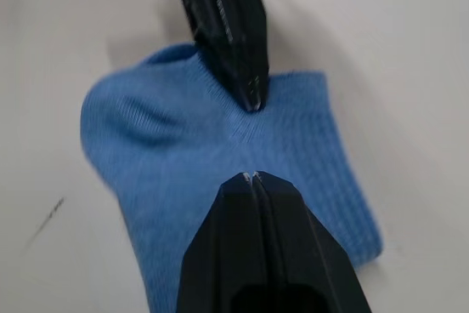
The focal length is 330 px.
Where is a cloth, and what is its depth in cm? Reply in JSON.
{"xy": [167, 136], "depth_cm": 12.8}
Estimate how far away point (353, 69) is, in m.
0.177
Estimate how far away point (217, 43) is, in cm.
13.1
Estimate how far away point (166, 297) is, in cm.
9.8
